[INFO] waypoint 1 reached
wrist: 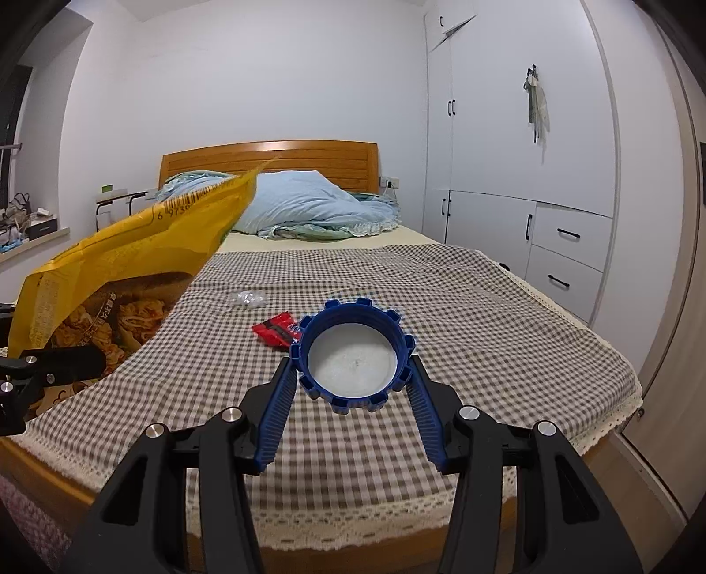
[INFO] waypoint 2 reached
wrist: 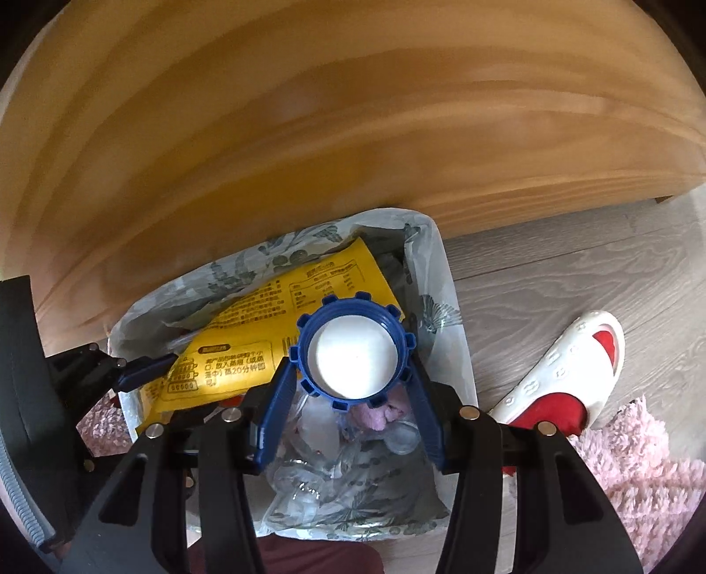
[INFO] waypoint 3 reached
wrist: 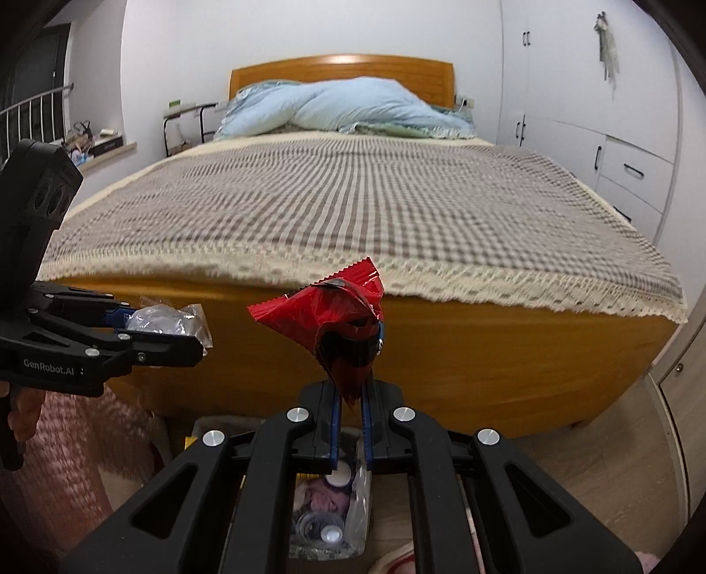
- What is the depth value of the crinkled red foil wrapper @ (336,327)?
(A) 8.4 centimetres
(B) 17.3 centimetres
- (A) 8.4 centimetres
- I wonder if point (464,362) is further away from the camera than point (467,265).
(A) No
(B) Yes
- (B) Yes
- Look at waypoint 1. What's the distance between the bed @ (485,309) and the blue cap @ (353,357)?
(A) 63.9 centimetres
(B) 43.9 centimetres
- (B) 43.9 centimetres
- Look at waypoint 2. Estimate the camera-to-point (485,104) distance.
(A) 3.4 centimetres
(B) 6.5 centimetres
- (B) 6.5 centimetres
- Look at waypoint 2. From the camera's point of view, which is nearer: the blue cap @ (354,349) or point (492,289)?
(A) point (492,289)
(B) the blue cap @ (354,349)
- (B) the blue cap @ (354,349)
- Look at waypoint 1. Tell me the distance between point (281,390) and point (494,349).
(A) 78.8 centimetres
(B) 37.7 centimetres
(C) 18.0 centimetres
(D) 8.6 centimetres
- (B) 37.7 centimetres
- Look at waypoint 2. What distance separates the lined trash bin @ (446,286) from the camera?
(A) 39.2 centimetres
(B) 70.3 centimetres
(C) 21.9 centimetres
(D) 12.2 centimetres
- (D) 12.2 centimetres
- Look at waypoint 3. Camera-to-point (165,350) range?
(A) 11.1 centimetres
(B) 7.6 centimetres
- (A) 11.1 centimetres
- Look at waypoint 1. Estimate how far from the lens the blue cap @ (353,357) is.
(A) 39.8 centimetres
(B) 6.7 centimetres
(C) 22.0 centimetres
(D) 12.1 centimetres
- (D) 12.1 centimetres
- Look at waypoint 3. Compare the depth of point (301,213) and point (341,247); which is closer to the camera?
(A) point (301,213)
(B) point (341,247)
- (B) point (341,247)
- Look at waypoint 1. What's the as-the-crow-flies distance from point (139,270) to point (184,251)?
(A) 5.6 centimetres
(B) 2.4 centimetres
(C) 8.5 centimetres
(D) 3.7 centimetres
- (B) 2.4 centimetres
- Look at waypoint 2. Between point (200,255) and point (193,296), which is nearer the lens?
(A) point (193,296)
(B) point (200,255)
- (B) point (200,255)
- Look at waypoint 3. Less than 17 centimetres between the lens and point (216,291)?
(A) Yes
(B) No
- (B) No
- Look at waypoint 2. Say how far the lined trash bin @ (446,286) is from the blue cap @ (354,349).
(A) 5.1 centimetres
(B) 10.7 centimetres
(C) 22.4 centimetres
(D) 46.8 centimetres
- (A) 5.1 centimetres
